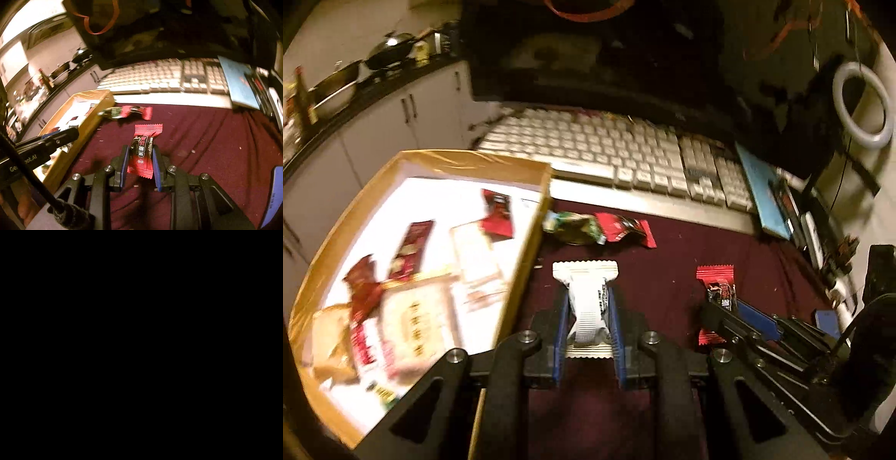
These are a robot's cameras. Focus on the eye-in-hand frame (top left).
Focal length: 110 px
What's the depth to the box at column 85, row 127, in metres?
0.213 metres.
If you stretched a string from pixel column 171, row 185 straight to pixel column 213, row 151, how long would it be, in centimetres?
10.5 centimetres.
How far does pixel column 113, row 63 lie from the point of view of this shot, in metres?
0.385 metres.
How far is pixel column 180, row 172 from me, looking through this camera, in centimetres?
7.3 centimetres.
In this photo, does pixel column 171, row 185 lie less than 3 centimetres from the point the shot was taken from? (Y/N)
N.
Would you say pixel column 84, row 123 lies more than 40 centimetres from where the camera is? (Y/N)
N.
